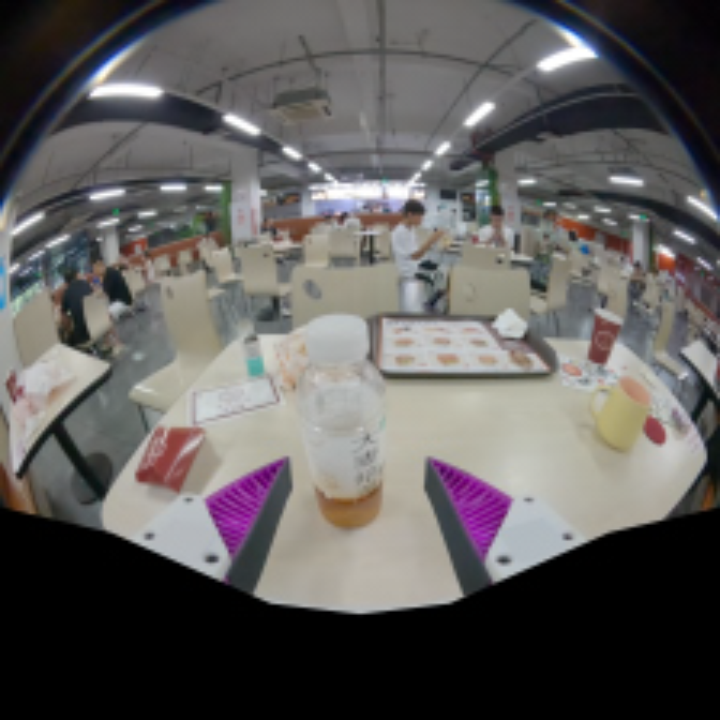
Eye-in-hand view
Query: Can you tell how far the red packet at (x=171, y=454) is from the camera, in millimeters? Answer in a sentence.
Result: The range from the camera to the red packet at (x=171, y=454) is 287 millimeters.
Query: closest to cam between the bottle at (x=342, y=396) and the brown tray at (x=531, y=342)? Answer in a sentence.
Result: Checking the bottle at (x=342, y=396) against the brown tray at (x=531, y=342), the one with less depth is the bottle.
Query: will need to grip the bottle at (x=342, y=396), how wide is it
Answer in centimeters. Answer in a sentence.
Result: The real-world width of the bottle at (x=342, y=396) is close to 5.6 centimeters.
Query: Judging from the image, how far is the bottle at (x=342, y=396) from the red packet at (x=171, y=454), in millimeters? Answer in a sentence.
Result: The actual distance between the bottle at (x=342, y=396) and the red packet at (x=171, y=454) is close to 275 millimeters.
